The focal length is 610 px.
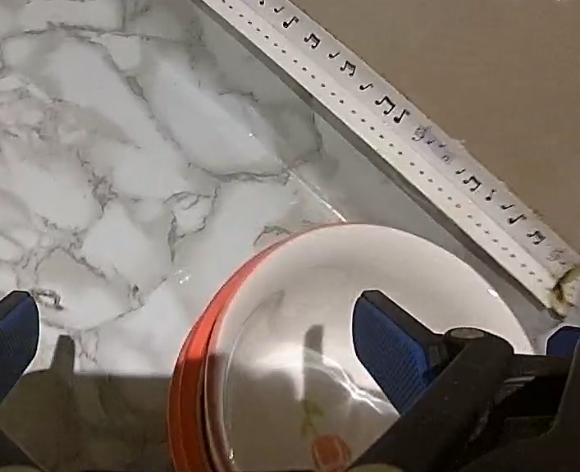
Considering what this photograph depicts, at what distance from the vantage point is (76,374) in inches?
9.43

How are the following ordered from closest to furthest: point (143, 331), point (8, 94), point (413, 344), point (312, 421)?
1. point (413, 344)
2. point (312, 421)
3. point (143, 331)
4. point (8, 94)

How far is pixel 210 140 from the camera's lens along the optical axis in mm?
331

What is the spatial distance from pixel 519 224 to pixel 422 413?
0.779 ft

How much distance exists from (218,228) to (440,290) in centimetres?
14.2

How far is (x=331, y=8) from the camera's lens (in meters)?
0.29

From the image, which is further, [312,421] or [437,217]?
[437,217]

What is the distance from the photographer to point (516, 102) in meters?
0.26

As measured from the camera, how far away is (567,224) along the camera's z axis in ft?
0.91

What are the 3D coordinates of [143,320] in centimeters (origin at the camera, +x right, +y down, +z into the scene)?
(-6.3, 3.8, 26.4)

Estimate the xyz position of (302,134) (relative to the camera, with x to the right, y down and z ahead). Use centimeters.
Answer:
(0.7, -5.4, 32.6)

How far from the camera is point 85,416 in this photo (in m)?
0.23

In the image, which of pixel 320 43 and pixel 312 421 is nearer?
pixel 312 421

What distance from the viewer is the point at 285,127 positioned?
1.087 ft

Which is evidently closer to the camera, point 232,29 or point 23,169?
point 23,169

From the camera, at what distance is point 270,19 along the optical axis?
311 mm

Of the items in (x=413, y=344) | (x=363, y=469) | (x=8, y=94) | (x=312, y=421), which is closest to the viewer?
(x=363, y=469)

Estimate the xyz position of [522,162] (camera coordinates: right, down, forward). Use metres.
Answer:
(0.111, -0.031, 0.276)

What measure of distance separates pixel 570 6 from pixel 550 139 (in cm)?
6.2

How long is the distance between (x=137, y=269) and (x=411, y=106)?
153 mm

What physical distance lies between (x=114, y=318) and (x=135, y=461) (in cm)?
6.4

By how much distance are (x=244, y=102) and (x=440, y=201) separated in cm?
12.3

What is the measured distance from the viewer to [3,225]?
0.847ft
